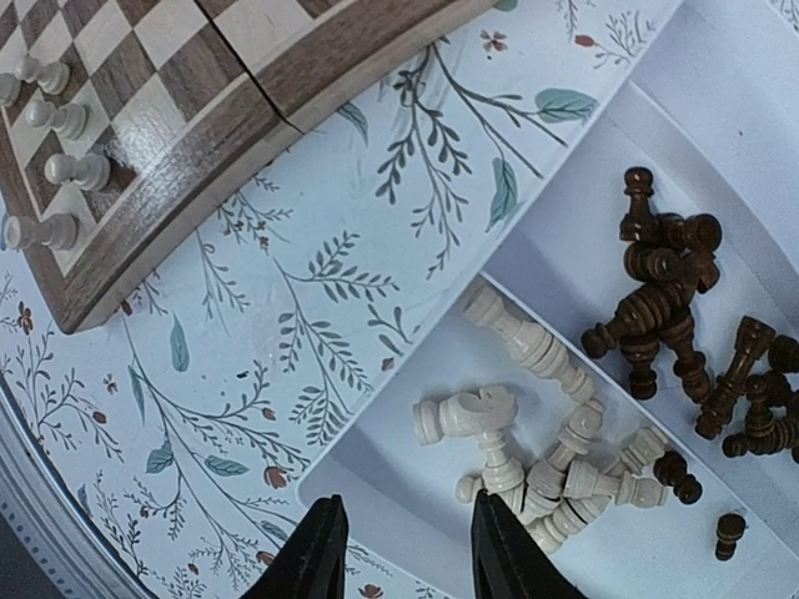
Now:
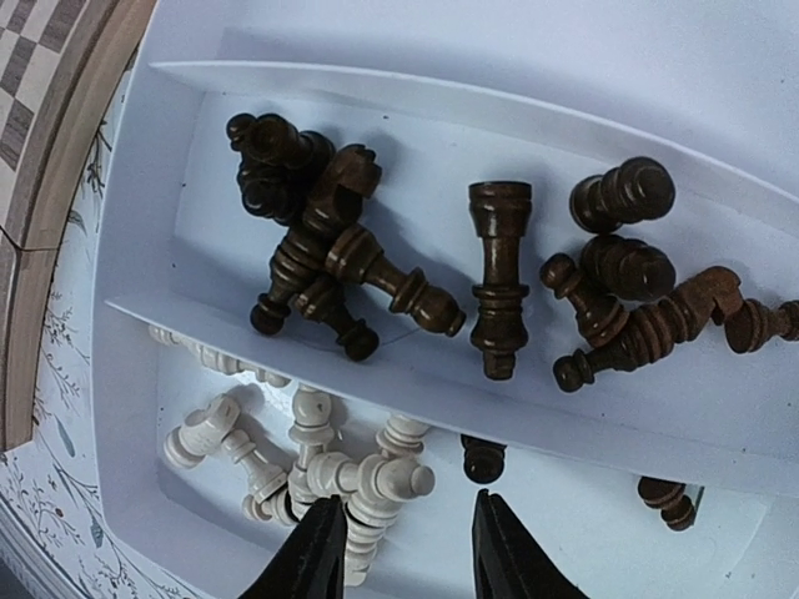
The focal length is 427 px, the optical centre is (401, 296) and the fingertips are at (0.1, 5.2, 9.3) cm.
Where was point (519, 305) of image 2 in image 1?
[737, 398]
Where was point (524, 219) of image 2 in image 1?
[763, 350]
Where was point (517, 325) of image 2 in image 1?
[731, 409]
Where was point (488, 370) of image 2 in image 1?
[702, 429]
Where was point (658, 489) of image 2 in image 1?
[734, 529]
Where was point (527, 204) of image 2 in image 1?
[769, 342]
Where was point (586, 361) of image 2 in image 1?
[746, 442]
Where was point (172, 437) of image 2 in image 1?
[433, 414]
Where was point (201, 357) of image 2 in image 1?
[511, 350]
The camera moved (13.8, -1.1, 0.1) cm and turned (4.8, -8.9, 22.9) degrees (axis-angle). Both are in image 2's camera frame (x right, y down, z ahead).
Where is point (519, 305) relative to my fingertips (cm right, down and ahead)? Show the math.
Match in image 1: (737, 398)
Lens distortion: too large to triangulate
Depth ≈ 11.3 cm
Right of the camera = (x - centre x) * depth / focal length = (519 - 401) * 11.3 / 427 = 3.1 cm
Down from the camera = (y - centre y) * depth / focal length = (305 - 296) * 11.3 / 427 = 0.2 cm
Offset = (right, down, depth) - fingertips = (3.1, 0.2, 11.3) - (0.1, 5.2, 9.3) = (3.0, -5.0, 2.0) cm
Would the fingertips close on that exact spot? no
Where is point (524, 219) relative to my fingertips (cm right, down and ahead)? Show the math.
Match in image 1: (763, 350)
Lens distortion: too large to triangulate
Depth ≈ 10.9 cm
Right of the camera ≈ 3.3 cm
Down from the camera ≈ -2.1 cm
Offset = (right, down, depth) - fingertips = (3.3, -2.1, 10.9) - (0.1, 5.2, 9.3) = (3.2, -7.3, 1.6) cm
Would the fingertips close on that exact spot? no
